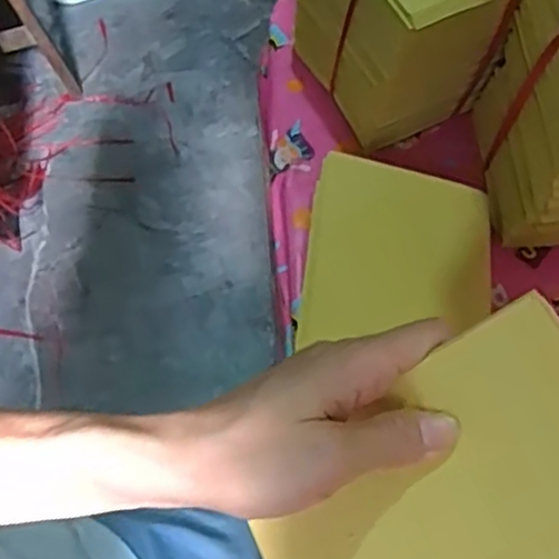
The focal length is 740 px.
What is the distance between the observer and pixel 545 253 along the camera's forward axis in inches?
20.22

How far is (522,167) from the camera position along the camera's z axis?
0.465 metres

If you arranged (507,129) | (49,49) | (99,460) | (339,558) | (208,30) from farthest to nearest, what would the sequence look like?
1. (208,30)
2. (49,49)
3. (507,129)
4. (339,558)
5. (99,460)

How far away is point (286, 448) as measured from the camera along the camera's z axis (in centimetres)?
26.3

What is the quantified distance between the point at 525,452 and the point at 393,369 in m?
0.060

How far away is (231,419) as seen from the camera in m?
0.271

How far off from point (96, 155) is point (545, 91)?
111.8 centimetres

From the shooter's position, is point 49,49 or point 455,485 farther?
point 49,49

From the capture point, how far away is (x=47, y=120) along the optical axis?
1.440 metres

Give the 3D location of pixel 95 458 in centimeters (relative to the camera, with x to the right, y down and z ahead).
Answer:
(-6.8, 6.6, 27.8)

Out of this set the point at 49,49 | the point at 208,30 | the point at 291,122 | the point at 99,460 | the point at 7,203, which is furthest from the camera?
the point at 208,30

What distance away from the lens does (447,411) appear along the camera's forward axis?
0.293 metres

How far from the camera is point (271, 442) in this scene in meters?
0.264

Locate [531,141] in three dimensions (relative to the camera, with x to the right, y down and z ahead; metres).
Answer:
(0.156, -0.085, 0.451)

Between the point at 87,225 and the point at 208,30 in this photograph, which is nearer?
the point at 87,225

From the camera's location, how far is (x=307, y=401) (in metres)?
0.271

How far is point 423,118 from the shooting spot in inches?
21.40

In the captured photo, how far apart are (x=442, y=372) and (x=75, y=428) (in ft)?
0.473

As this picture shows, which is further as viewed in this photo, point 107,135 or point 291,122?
point 107,135

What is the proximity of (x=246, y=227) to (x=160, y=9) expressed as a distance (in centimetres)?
55.7

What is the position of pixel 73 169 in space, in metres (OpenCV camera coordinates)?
(-0.388, -0.209, 1.413)

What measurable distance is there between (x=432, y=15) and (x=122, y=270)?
99.4 centimetres

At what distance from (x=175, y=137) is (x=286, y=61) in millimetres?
888
